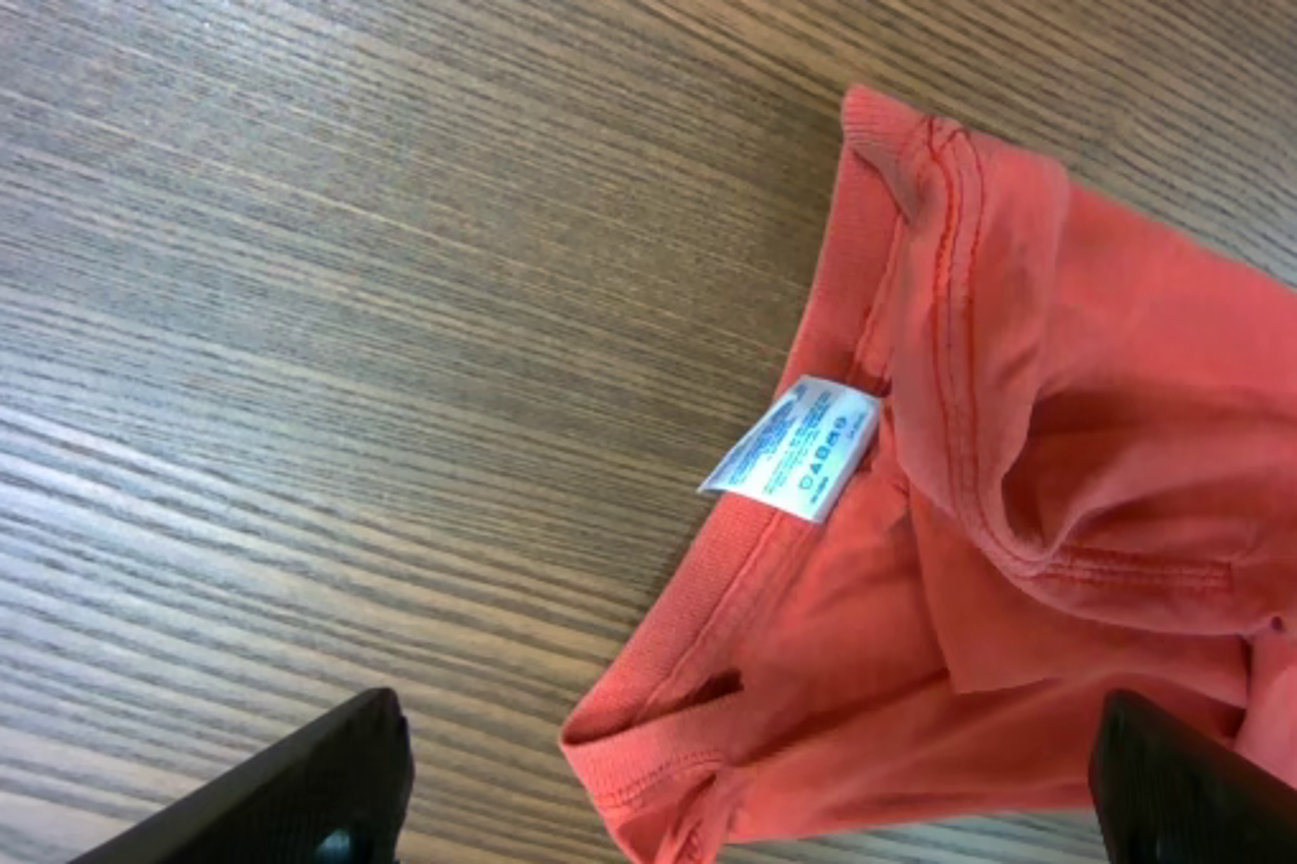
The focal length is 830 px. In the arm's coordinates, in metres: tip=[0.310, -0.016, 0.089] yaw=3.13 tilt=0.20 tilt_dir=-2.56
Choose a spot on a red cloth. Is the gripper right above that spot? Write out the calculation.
Red cloth: at (1183, 503)
Where the gripper would land: (681, 433)
Error right in the picture ≈ 0.118 m
Error up in the picture ≈ -0.018 m
Picture right, in the arm's axes = (cos(yaw), sin(yaw)) = (cos(3.13), sin(3.13)) = (-1.000, 0.012)
Picture up, in the arm's axes = (-sin(yaw), cos(yaw)) = (-0.012, -1.000)
Move = error right · picture right + error up · picture up = 0.118 · (-1.000, 0.012) + (-0.018) · (-0.012, -1.000) = (-0.118, 0.019) m
New position = tip + move = (0.310, -0.016) + (-0.118, 0.019) = (0.192, 0.003) m
Length of the move = √((-0.118)² + 0.019²) = 0.120 m
Lined up (within 0.02 m)? 0.120 ≥ 0.02, so no
